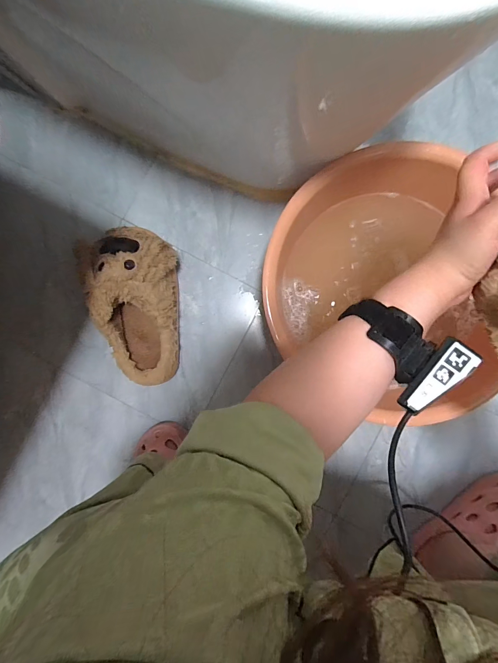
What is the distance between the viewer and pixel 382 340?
0.843 ft

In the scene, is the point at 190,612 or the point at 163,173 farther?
the point at 163,173

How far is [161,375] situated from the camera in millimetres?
542

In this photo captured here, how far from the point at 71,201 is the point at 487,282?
2.139ft

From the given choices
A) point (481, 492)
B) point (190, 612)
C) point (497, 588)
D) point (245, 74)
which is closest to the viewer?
point (190, 612)

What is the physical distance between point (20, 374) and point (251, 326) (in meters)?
0.505

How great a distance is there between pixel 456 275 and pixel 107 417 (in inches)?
22.99

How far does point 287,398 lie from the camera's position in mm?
251

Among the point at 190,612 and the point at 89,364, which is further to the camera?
the point at 89,364

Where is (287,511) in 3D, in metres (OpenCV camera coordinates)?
(0.023, 0.108, 0.189)

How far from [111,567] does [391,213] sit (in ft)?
1.869

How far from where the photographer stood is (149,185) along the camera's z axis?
1.953 feet

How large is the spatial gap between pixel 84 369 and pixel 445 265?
1.932ft

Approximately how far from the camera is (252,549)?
6.43 inches

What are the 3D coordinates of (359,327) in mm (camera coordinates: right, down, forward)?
(92, -3, 263)

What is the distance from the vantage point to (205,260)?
0.588 metres

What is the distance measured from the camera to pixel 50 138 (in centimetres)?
59.4

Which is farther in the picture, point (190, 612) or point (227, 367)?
point (227, 367)

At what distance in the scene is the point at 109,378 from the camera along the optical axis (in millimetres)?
594

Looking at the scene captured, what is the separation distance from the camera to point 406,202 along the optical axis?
20.44 inches

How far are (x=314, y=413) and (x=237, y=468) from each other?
79 millimetres

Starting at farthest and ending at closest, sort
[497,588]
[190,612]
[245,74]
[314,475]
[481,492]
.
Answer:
[481,492], [245,74], [497,588], [314,475], [190,612]

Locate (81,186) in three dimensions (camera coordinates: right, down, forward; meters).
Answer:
(-0.312, -0.271, 0.592)
